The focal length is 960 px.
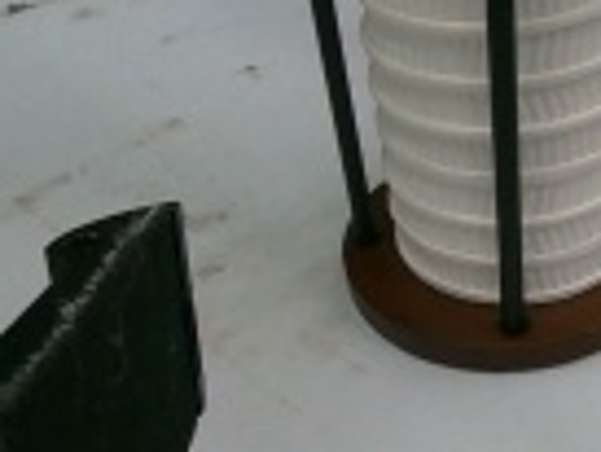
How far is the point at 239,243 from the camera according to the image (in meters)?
0.34

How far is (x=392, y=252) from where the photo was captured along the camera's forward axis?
0.989 feet

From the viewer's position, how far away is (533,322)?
0.26 metres

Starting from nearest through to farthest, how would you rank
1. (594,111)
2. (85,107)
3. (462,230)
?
(594,111)
(462,230)
(85,107)

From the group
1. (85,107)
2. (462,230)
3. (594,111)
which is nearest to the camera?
(594,111)

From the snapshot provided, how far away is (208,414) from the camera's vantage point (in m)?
0.28

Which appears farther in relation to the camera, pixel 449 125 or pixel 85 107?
pixel 85 107

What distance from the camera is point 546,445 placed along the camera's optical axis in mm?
242

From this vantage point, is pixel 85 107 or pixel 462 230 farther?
pixel 85 107

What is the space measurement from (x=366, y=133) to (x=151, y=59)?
0.14m

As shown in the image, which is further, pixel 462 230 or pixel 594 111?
pixel 462 230

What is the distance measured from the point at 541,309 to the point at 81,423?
204mm

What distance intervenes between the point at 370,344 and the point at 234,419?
46mm

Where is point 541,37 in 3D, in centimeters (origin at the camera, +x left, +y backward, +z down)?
(-5.7, -22.4, -4.5)

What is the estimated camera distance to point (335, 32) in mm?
270

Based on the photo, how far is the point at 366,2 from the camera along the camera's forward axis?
0.25 meters

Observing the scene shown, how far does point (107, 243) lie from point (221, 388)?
0.19 metres

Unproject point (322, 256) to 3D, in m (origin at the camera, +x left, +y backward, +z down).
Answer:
(-0.008, -0.326, 0.011)

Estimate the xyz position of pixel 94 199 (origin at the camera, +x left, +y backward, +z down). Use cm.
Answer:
(7.6, -38.2, -0.9)

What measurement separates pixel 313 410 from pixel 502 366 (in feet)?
0.18

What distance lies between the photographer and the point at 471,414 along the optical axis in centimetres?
25.6

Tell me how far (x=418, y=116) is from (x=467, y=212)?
30mm

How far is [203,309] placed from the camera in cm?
31.6
